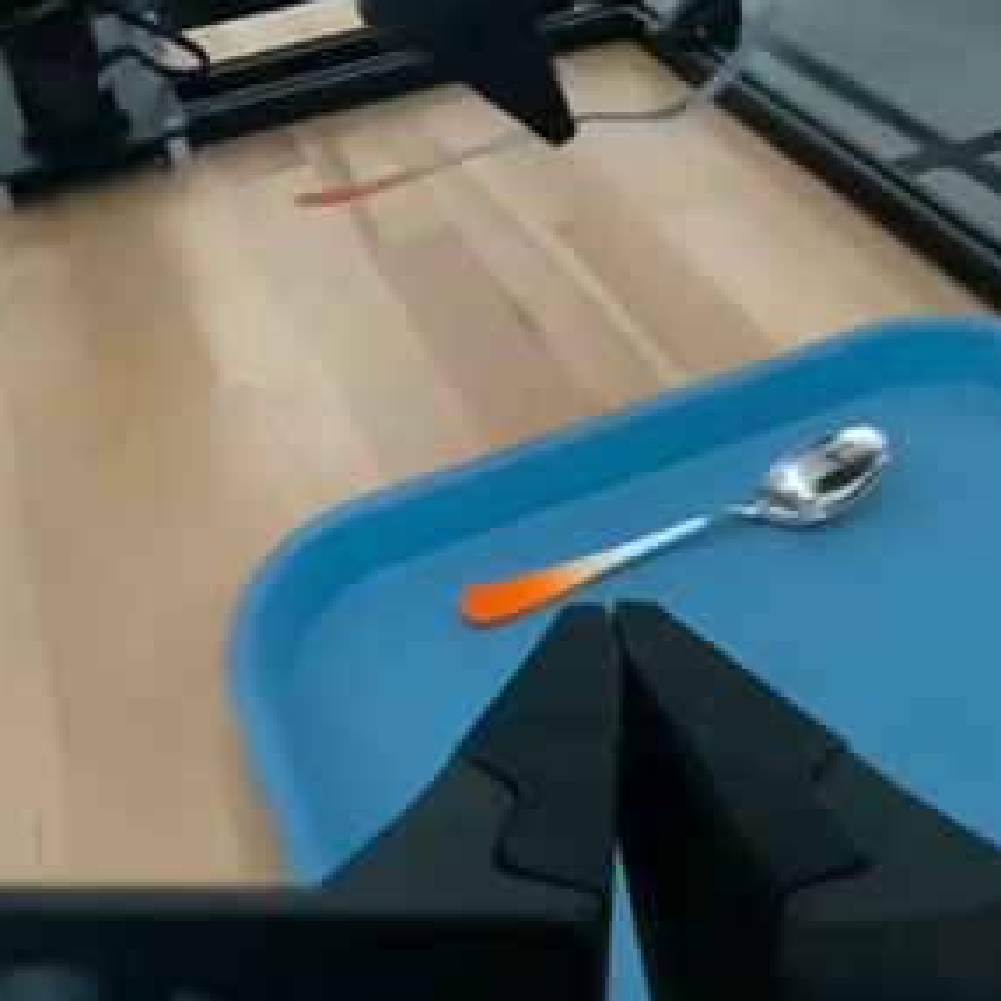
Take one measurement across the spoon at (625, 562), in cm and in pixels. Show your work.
Physical size ~ 16.6 cm
Edge pixels: (478, 626), (887, 451)
Size in the image = sqrt((887 - 478)**2 + (626 - 451)**2) = 445 px
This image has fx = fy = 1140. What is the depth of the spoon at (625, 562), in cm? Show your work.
Depth = focal length * physical size / size in the image = 1140 * 16.6 / 445 = 42.5 cm
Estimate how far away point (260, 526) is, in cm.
45.3
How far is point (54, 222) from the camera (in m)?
0.650
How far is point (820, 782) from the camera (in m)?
0.070
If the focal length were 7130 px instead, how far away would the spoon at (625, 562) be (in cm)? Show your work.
Depth = focal length * physical size / size in the image = 7130 * 16.6 / 445 = 266.0 cm
